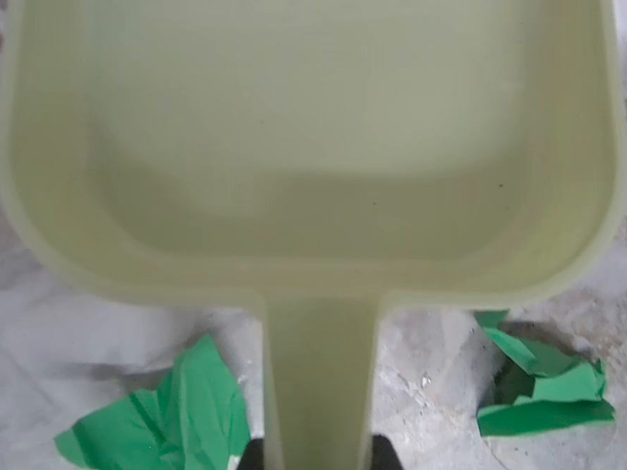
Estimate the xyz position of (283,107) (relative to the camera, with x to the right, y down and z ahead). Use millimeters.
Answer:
(-8, -30, 116)

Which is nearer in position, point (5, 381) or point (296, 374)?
point (296, 374)

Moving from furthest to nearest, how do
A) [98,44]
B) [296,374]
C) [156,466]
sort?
1. [156,466]
2. [98,44]
3. [296,374]

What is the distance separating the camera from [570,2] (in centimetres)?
11.0

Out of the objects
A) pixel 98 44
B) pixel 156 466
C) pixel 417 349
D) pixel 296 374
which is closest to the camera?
pixel 296 374

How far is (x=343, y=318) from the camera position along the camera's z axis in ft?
0.28

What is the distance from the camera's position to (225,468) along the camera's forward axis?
174mm

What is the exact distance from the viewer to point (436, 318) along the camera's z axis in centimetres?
20.1

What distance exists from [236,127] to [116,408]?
10.4cm

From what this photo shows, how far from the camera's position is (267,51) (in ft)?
0.38

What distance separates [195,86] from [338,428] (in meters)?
0.08

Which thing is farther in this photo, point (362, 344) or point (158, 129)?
point (158, 129)

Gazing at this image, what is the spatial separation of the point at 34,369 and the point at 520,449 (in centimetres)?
19.8

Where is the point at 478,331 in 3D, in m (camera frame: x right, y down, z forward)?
(0.069, 0.038, 0.205)

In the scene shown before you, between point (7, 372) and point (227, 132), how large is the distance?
12.8cm

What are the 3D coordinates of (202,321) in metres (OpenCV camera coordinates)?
(-0.042, 0.030, 0.184)

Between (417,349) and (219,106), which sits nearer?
(219,106)

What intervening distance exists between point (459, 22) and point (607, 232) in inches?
2.37

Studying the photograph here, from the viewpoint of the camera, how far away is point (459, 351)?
20.4cm

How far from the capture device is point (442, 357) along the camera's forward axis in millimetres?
203

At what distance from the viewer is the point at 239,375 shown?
0.19 meters

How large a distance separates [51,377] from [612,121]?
18.9 centimetres

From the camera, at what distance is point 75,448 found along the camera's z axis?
15.3cm
